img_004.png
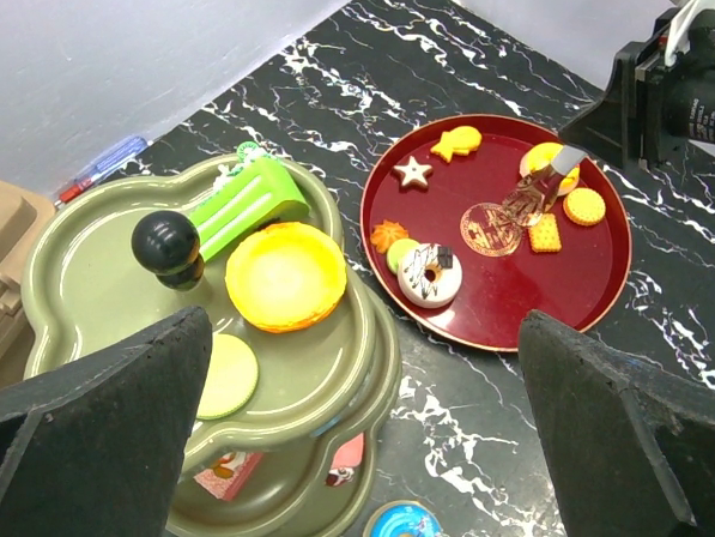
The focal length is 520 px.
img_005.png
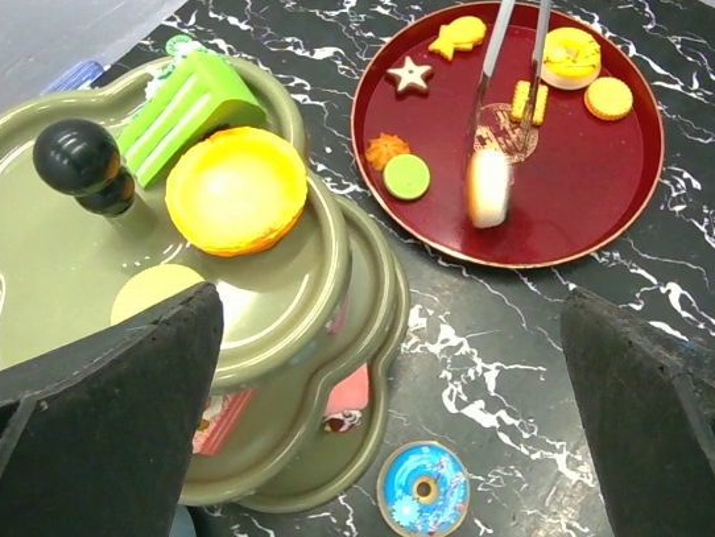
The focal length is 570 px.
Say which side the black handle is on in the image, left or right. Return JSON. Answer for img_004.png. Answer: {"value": "left"}
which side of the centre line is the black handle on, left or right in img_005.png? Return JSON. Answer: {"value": "left"}
